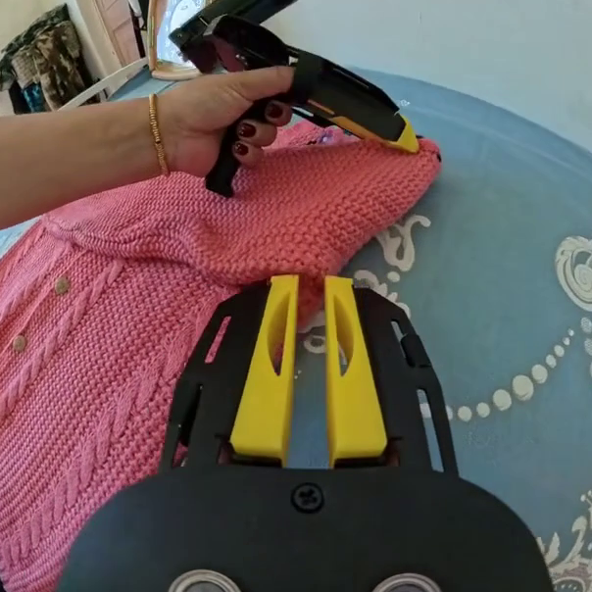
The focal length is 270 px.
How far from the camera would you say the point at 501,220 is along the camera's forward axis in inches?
10.30

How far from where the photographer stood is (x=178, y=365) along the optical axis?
21.7 cm

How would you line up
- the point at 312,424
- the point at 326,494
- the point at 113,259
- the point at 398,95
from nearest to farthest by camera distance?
the point at 326,494 < the point at 312,424 < the point at 113,259 < the point at 398,95

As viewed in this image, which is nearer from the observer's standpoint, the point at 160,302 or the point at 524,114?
the point at 160,302

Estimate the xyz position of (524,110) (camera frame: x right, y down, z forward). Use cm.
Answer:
(45.7, -37.1, 34.7)

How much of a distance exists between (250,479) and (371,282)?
223mm

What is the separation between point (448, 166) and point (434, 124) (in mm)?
118

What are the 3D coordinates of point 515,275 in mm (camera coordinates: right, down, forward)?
(228, -19, 228)

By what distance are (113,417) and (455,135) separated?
1.874 feet

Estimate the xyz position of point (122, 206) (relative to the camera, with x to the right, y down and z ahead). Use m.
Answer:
(-0.217, -0.109, 0.290)

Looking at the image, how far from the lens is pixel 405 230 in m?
0.28

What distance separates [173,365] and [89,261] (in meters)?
0.22

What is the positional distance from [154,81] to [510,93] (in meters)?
1.11

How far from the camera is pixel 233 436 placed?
0.06 m

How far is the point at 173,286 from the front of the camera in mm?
265

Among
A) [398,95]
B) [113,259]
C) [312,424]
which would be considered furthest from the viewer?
[398,95]

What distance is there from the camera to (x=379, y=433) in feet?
0.21

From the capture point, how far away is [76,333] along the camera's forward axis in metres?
0.26

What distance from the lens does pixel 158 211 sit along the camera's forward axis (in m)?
0.27

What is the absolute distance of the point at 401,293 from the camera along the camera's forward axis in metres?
0.24

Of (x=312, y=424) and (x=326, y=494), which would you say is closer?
(x=326, y=494)

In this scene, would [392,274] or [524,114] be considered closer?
[392,274]

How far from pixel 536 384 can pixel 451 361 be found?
90 millimetres
